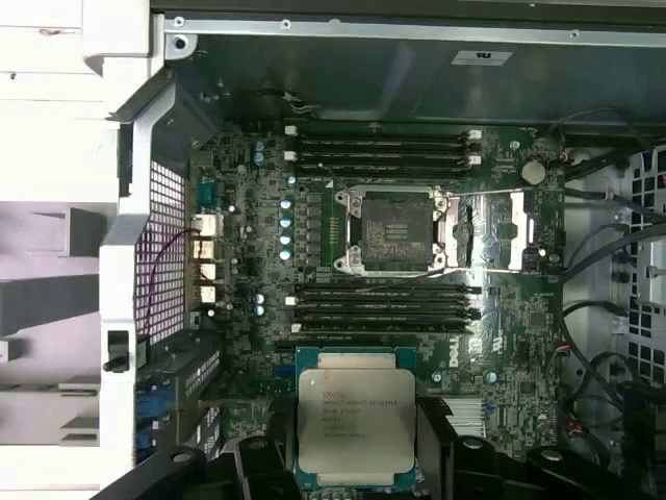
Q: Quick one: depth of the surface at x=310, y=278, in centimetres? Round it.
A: 34 centimetres.
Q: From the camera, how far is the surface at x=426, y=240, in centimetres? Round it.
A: 34 centimetres.
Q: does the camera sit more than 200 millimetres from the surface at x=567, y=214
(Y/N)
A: Y.
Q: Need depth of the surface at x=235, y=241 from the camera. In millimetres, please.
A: 343 millimetres.
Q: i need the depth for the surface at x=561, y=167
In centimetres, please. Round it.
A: 35 centimetres.
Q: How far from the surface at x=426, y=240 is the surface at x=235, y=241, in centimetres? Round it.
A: 16 centimetres.
